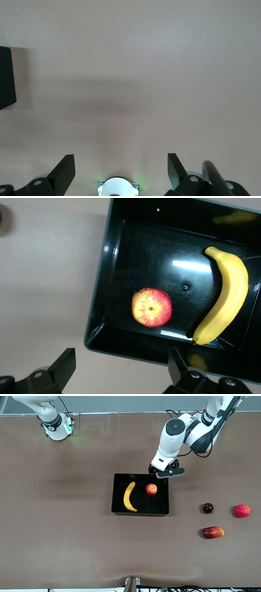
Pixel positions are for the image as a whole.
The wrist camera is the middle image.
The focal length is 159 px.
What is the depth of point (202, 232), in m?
0.30
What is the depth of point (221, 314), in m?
0.29
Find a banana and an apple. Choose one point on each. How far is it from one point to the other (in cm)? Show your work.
Banana: at (226, 300), depth ≈ 28.7 cm
Apple: at (151, 306), depth ≈ 25.8 cm
Difference in the image plane ≈ 14.2 cm
Depth difference = 28.7 - 25.8 = 2.9 cm
Distance = √(difference in the image plane² + depth difference²) = √(14.2² + 2.9²) = 14.5 cm
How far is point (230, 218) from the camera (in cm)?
23.4
